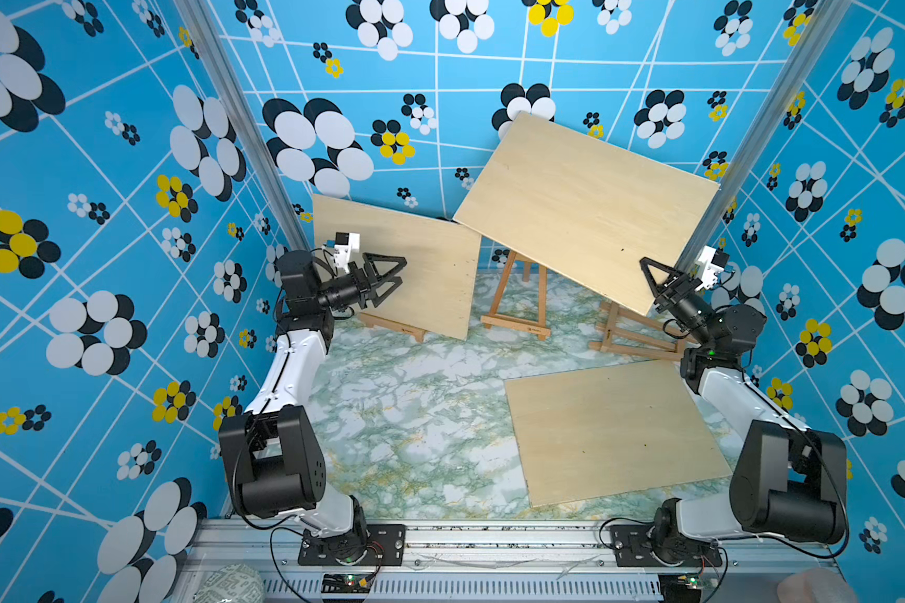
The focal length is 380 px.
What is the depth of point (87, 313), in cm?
54.8
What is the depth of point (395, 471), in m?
0.85
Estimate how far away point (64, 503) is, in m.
0.52
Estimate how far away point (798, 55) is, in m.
0.78
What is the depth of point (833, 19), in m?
0.72
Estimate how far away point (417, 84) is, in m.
0.87
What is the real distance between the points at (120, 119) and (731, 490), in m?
1.02
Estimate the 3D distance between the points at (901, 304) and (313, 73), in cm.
116.2
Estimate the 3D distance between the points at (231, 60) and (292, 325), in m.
0.61
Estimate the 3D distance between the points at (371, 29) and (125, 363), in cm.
74.9
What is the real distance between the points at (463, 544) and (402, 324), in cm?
52.5
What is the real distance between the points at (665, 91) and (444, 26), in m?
0.50
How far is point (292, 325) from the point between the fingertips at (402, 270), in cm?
23.3
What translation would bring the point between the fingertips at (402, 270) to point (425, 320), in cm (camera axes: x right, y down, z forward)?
1.9, 10.6, 22.3
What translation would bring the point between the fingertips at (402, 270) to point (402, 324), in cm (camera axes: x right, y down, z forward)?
-4.5, 12.0, 25.3
